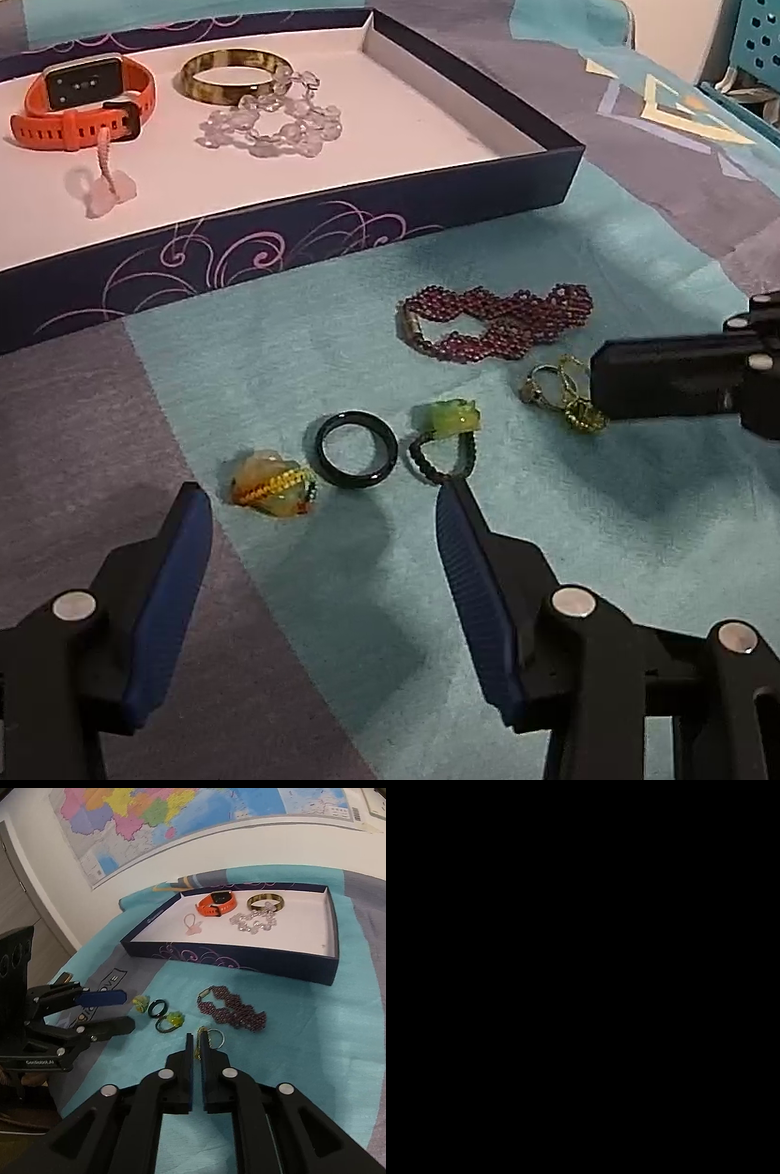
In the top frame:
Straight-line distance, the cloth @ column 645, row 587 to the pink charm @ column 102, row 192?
23.6 centimeters
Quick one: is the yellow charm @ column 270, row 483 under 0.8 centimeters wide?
no
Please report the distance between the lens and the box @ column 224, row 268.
18.3 centimeters
